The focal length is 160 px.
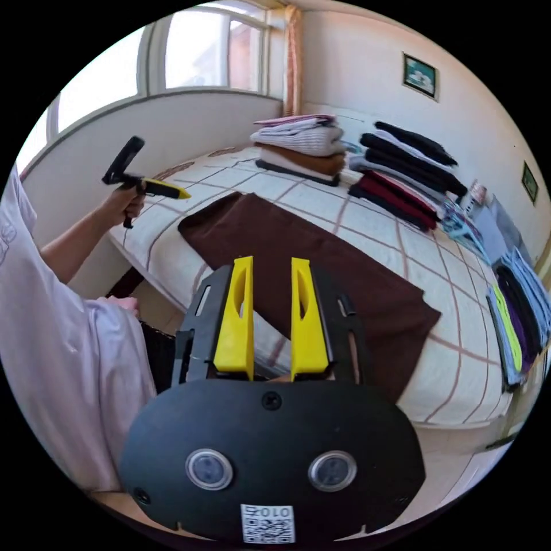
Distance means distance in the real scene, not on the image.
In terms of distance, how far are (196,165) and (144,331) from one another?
0.991 metres

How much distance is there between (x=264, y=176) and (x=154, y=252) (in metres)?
0.532

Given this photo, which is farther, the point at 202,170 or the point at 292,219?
the point at 202,170

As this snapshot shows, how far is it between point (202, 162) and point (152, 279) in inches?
33.84

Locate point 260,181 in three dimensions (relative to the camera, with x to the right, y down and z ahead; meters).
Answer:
(-0.058, -0.409, 0.573)

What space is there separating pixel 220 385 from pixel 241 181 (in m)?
0.702

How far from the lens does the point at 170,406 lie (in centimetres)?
4.0

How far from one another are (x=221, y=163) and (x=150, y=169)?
0.485 meters

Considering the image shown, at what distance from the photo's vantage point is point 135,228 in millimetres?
407

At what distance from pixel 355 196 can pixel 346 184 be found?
136 millimetres

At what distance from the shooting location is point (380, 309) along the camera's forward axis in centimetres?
24.2

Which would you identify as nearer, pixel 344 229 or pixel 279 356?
pixel 279 356

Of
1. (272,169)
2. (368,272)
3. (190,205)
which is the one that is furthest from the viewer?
(272,169)

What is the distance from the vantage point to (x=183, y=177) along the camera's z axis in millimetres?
642

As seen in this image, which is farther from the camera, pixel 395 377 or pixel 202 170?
pixel 202 170

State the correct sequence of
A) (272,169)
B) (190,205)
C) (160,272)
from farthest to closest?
(272,169)
(190,205)
(160,272)

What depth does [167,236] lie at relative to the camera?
369 millimetres

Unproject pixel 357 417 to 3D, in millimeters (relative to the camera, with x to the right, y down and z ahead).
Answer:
(28, 46, 39)

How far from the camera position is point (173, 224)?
393mm

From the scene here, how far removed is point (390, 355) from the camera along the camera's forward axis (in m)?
0.210

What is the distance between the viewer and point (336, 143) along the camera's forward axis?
0.500m

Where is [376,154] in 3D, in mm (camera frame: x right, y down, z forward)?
(345, -439, 378)

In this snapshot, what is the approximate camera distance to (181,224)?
361mm
